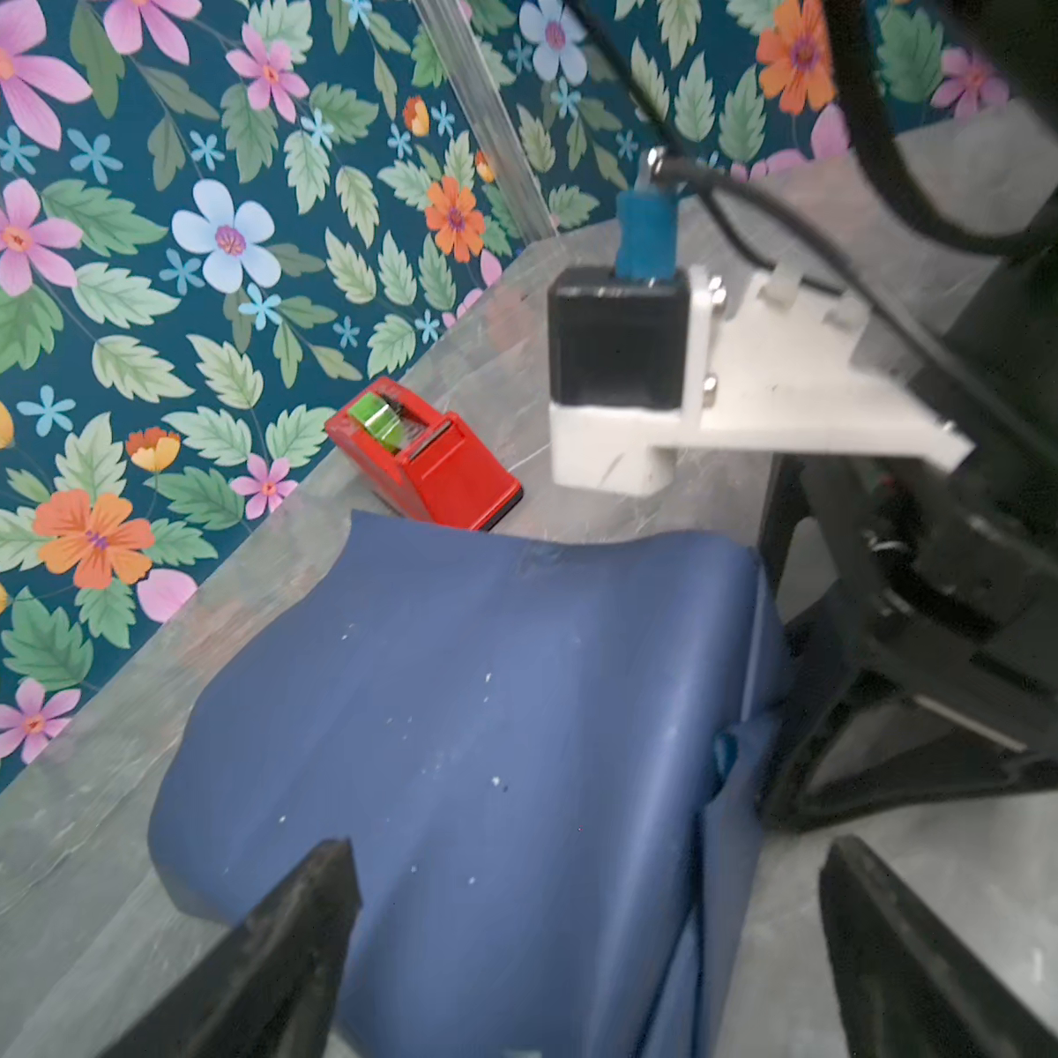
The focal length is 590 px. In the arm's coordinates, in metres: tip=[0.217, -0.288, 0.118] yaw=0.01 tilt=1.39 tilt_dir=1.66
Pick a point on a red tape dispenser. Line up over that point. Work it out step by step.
Red tape dispenser: pixel (435, 475)
Spot straight below the gripper: (765, 1054)
Error right in the picture ~ -0.116 m
Error up in the picture ~ 0.248 m
Picture right, in the arm's axes = (cos(yaw), sin(yaw)) = (cos(0.01), sin(0.01)) = (1.000, 0.010)
Picture up, in the arm's axes = (-sin(yaw), cos(yaw)) = (-0.010, 1.000)
Move = error right * picture right + error up * picture up = -0.116 * (1.000, 0.010) + 0.248 * (-0.010, 1.000) = (-0.118, 0.247) m
Target = tip + move = (0.217, -0.288) + (-0.118, 0.247) = (0.099, -0.041) m
Length of the move = sqrt((-0.118)**2 + 0.247**2) = 0.274 m
Lined up already (within 0.02 m)? 0.274 >= 0.02, so no
